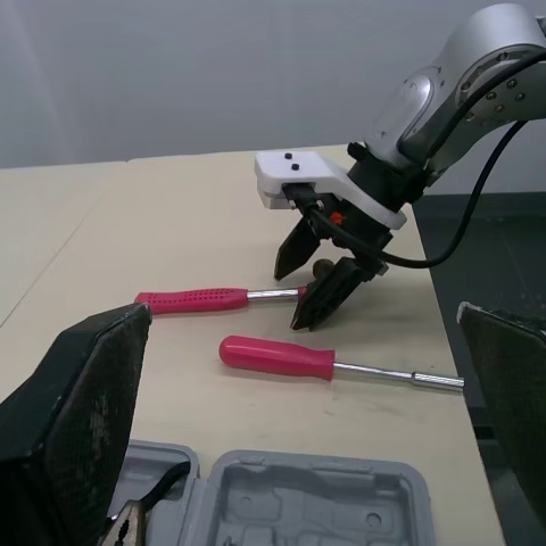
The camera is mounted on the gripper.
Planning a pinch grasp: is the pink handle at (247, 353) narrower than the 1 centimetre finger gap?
no
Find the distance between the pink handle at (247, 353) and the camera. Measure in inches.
13 inches
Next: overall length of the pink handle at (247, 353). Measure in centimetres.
8 centimetres
